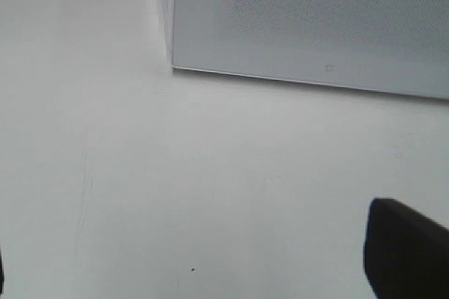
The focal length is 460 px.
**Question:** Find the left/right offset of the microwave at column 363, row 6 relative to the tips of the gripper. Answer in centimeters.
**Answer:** Right 18.5cm

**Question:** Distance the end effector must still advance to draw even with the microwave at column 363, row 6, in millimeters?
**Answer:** 381mm

